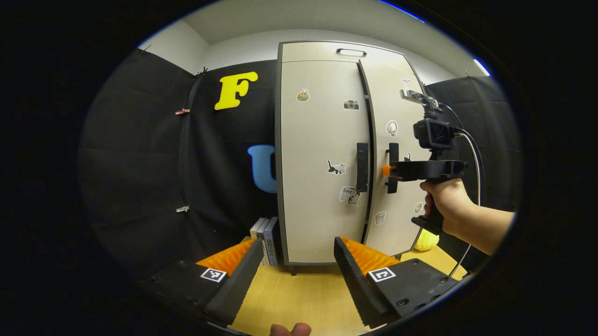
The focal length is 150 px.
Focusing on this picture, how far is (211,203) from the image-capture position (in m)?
0.83

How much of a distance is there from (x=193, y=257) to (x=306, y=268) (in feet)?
2.58

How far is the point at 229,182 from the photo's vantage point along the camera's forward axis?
0.82 metres

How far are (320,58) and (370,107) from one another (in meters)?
0.26

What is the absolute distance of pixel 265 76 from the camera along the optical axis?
0.73m

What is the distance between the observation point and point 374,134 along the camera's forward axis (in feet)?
1.28

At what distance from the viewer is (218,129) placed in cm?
77.9

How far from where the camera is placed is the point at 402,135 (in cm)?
38.8

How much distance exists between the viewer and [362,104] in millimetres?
384

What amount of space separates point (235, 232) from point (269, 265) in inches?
16.23

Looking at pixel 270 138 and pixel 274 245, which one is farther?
pixel 270 138

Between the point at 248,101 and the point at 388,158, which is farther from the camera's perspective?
the point at 248,101

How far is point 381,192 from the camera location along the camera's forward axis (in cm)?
41.7

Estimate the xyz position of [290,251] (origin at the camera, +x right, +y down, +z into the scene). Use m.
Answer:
(-0.043, 0.328, 0.473)

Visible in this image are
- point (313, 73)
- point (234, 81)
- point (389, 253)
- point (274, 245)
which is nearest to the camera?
point (313, 73)

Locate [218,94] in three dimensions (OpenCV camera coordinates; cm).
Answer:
(-52.9, -54.5, 73.0)

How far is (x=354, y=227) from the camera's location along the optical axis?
0.44 metres

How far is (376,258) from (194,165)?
1.00 metres

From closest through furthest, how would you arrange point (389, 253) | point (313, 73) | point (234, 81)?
point (313, 73) → point (389, 253) → point (234, 81)

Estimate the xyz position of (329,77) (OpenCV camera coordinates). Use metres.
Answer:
(0.083, -0.327, 0.378)

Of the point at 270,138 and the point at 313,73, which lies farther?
the point at 270,138

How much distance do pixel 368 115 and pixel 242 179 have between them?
2.449 feet

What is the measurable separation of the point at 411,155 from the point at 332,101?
1.046 ft
